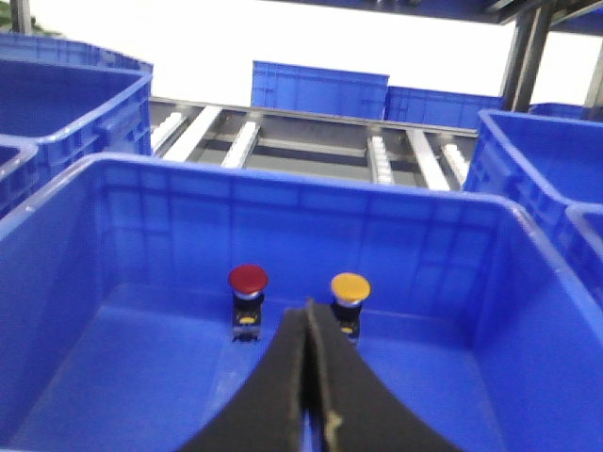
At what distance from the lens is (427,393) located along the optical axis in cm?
42.5

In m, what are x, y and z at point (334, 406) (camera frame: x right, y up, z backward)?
(0.005, -0.030, -0.073)

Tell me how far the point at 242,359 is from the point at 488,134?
1.452 ft

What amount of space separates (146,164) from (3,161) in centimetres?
13.2

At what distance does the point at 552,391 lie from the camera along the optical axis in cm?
32.8

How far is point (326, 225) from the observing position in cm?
46.0

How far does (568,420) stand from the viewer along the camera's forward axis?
0.306 meters

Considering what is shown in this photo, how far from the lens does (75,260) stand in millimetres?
423

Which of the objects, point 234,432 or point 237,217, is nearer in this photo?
point 234,432

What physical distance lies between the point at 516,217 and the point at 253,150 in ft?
2.293

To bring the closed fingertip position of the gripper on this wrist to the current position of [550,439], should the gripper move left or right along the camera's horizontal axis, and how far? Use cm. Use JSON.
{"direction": "right", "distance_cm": 17.0}

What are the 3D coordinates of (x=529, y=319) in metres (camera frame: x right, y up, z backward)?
(0.179, -0.082, -0.371)

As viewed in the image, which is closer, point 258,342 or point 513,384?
point 513,384

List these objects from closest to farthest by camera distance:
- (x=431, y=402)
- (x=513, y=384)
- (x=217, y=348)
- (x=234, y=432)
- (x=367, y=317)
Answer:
(x=234, y=432), (x=513, y=384), (x=431, y=402), (x=217, y=348), (x=367, y=317)

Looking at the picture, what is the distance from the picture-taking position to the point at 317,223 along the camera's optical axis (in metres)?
0.460

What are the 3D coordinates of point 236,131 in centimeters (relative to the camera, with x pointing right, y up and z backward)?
(-15.2, 18.7, -101.6)

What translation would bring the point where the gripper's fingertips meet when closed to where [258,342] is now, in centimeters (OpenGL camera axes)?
(-4.7, -9.3, -34.3)

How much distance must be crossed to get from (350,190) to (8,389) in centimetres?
31.7

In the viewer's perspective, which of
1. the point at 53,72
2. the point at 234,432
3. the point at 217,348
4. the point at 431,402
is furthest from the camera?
the point at 53,72

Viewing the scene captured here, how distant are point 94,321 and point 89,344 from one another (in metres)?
0.030

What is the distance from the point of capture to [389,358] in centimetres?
45.7

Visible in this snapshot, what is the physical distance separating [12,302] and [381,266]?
1.062 ft

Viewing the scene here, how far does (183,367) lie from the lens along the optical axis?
1.399 ft

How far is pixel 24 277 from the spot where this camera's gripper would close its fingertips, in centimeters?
31.5

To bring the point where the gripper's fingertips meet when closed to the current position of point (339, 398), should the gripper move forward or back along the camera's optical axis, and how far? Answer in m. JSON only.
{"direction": "back", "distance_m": 0.043}

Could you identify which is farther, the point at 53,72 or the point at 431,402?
the point at 53,72

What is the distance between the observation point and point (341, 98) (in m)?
1.246
